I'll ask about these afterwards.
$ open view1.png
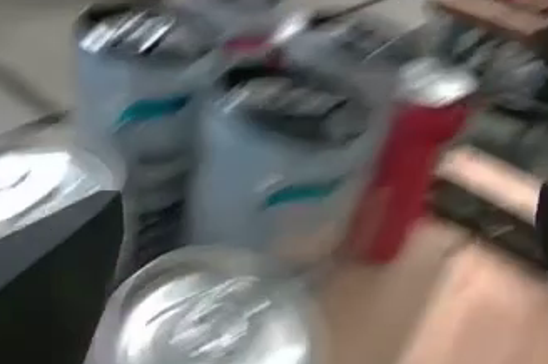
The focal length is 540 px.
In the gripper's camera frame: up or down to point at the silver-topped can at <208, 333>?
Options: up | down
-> down
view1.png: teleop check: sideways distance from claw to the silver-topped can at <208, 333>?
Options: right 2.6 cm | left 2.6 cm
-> left 2.6 cm
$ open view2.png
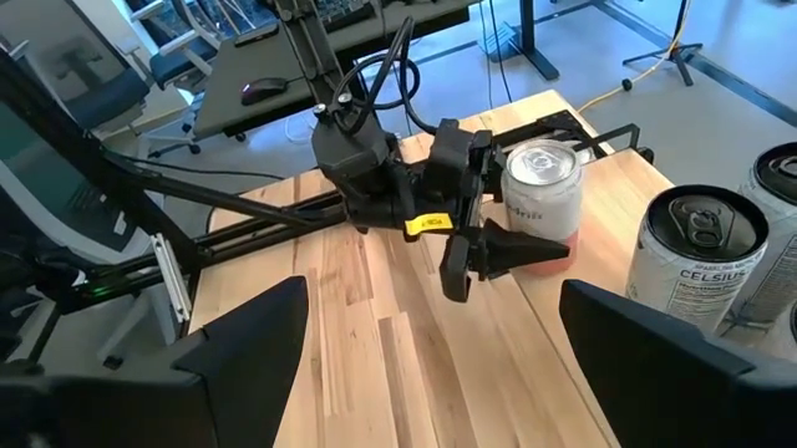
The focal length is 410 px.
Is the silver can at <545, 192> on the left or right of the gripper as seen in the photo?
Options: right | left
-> right
